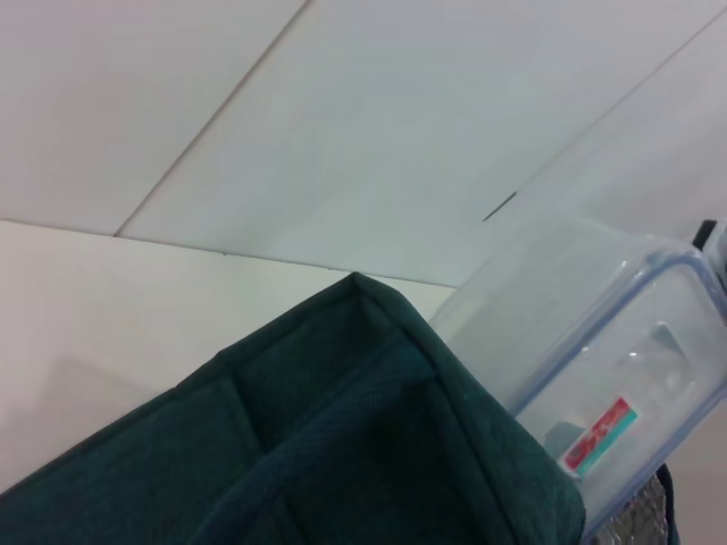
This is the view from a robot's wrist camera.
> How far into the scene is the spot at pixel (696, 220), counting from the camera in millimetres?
1073
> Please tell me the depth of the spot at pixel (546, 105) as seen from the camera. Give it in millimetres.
566
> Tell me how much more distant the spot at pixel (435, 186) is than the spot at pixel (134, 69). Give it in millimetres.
250
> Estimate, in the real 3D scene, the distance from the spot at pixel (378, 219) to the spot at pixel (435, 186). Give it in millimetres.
56
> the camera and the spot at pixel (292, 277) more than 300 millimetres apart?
Yep
